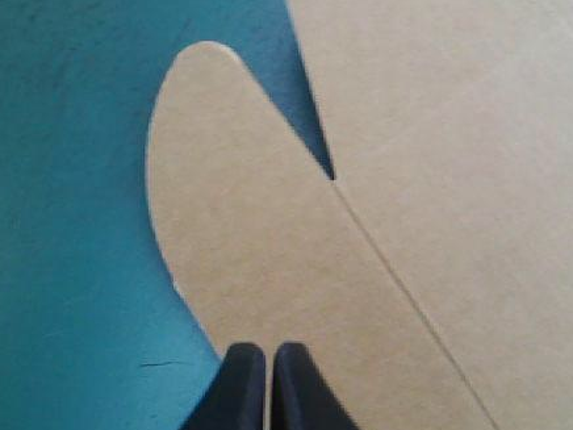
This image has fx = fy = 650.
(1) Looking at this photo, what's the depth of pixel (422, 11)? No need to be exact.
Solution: roughly 295mm
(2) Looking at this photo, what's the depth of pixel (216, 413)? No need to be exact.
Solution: roughly 91mm
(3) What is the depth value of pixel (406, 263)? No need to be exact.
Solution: roughly 297mm
